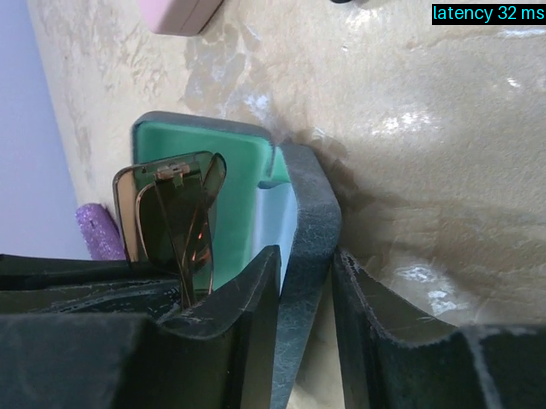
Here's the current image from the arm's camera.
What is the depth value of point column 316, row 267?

13.6 centimeters.

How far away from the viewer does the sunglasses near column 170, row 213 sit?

16.1 centimeters.

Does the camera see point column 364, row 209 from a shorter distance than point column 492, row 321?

No.

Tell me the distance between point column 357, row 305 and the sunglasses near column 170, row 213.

10.1 centimeters.

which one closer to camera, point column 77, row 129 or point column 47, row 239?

Point column 77, row 129.

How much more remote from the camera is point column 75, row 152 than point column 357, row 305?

51.5 centimeters.

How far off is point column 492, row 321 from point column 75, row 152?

62.2 centimeters.

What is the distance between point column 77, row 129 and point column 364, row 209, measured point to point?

51.8 centimeters.

